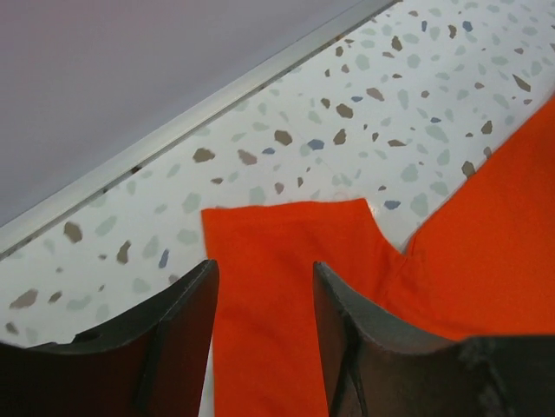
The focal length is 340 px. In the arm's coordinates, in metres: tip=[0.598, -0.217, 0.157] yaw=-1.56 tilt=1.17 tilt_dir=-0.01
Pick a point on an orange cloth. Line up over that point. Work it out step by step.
Orange cloth: at (474, 274)
Going straight down, the gripper lands at: (261, 294)
Gap right in the picture ≈ 0.191 m
Gap up in the picture ≈ 0.019 m
Picture right, in the arm's axes = (cos(yaw), sin(yaw)) = (cos(-1.56), sin(-1.56)) = (0.011, -1.000)
Picture up, in the arm's axes = (-sin(yaw), cos(yaw)) = (1.000, 0.011)
Move = gap right × picture right + gap up × picture up = 0.191 × (0.011, -1.000) + 0.019 × (1.000, 0.011) = (0.021, -0.191) m
Target = tip + move = (0.598, -0.217) + (0.021, -0.191) = (0.619, -0.408) m
Length of the move = √(0.021² + (-0.191)²) = 0.192 m
Lined up already (within 0.02 m)? 0.192 ≥ 0.02, so no
